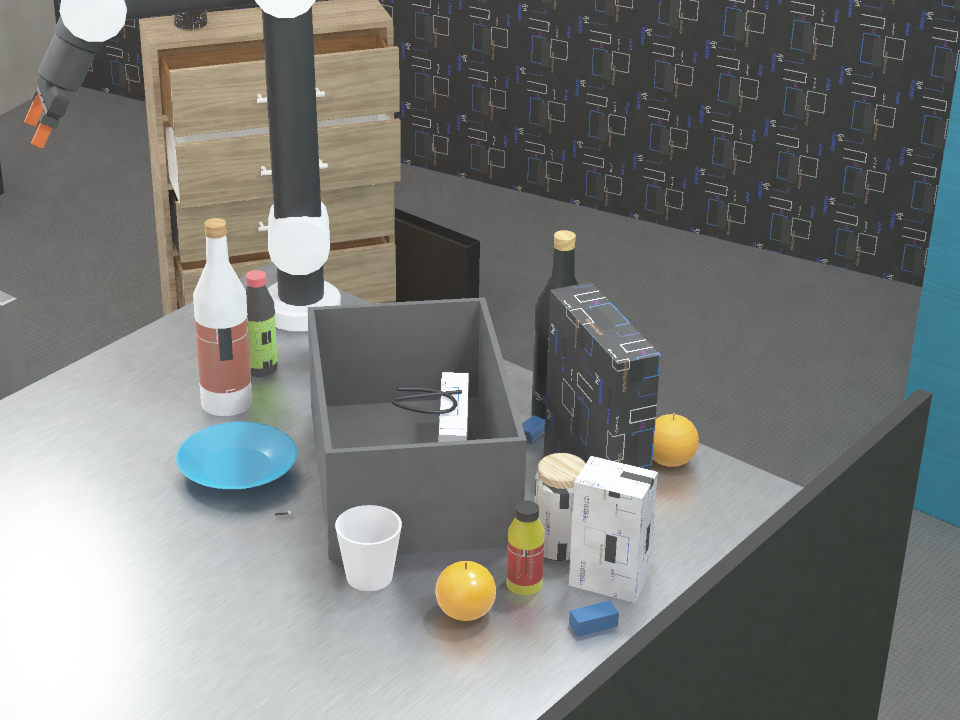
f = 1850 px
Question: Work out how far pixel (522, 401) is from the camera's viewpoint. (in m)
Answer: 2.79 m

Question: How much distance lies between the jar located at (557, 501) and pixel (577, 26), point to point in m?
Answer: 2.87 m

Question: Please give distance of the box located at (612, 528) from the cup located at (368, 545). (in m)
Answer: 0.31 m

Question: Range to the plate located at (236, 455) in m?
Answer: 2.65 m

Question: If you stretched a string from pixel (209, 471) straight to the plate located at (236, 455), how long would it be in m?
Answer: 0.05 m

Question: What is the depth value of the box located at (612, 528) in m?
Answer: 2.33 m

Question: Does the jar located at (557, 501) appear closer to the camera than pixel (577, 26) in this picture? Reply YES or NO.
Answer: YES

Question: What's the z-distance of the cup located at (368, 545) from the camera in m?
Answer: 2.34 m

